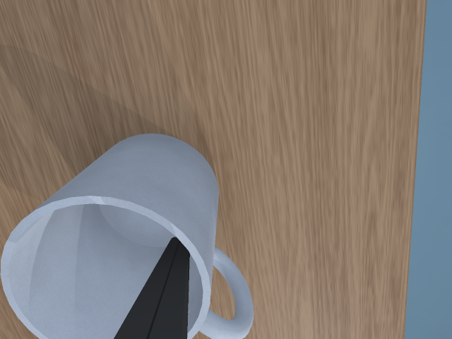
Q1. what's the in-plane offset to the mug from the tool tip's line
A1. 4.7 centimeters left / 3.9 centimeters down

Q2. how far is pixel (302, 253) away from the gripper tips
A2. ~10.9 centimeters

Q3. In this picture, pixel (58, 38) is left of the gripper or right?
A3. Left

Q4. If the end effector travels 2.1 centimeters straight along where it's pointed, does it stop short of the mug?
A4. Yes

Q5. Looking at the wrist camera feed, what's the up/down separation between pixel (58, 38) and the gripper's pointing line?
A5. 8.3 centimeters up

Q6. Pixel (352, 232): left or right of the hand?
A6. Right

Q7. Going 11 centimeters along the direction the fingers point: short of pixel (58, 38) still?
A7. No

